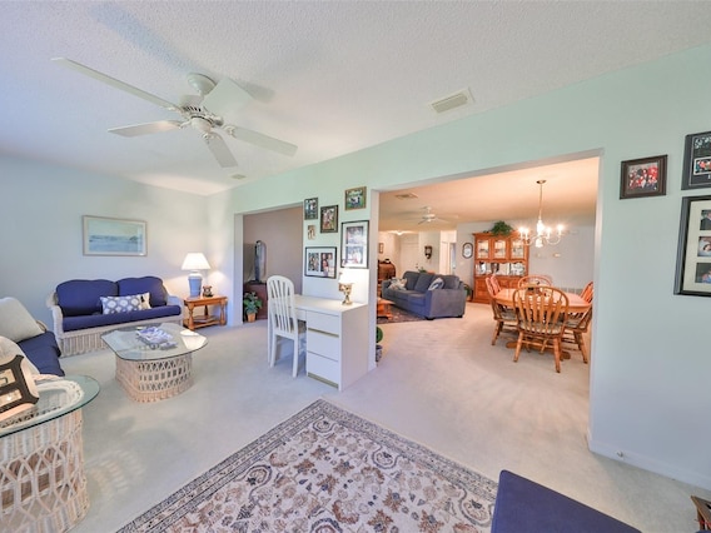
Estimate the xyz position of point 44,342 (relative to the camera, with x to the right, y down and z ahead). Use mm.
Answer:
(-2719, 661, 2414)

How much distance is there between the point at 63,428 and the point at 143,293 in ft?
11.0

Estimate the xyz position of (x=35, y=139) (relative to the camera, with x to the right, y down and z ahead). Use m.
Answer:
(-3.19, -1.27, 2.75)

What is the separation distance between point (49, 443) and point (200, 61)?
207cm

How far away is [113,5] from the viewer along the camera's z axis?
127 cm

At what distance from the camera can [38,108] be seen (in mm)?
2148

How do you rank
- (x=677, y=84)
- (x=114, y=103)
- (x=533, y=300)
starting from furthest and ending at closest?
(x=533, y=300) → (x=114, y=103) → (x=677, y=84)

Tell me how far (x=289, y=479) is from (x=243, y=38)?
239 centimetres

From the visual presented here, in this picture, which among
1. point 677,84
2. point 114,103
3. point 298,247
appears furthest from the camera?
point 298,247

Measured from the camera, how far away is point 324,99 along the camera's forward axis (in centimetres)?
197

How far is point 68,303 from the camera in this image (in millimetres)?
3509

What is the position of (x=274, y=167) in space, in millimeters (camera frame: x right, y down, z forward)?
(-1045, -1296, 3551)

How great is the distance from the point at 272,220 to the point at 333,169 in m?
3.11

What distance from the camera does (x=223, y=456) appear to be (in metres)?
1.68

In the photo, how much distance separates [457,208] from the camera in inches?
210

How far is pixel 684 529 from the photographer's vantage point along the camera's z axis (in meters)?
1.24

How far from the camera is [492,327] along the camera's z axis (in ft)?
15.9

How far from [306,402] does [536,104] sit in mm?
2884

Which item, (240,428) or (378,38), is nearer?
(378,38)

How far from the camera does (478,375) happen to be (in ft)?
9.27

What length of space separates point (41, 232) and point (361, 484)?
481 centimetres

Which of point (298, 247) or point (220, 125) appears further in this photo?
point (298, 247)

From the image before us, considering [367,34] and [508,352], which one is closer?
[367,34]
